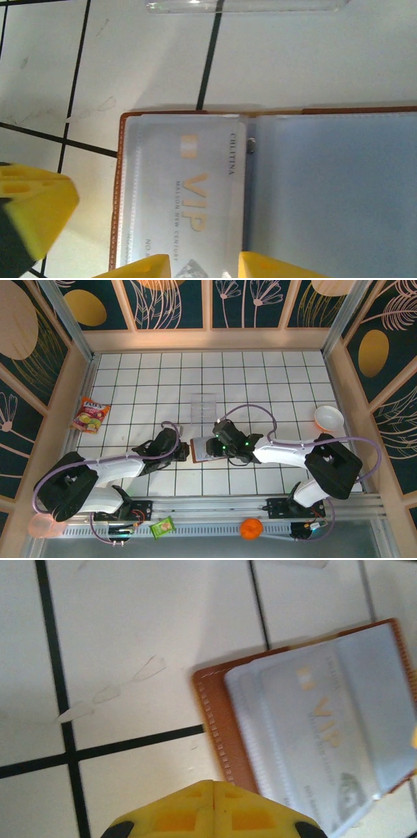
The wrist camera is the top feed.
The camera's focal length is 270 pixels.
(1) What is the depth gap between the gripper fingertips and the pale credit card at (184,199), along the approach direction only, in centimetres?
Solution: Estimated 3.9 cm.
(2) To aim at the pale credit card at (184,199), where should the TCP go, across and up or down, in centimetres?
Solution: 0.8 cm left and 0.2 cm up, roughly.
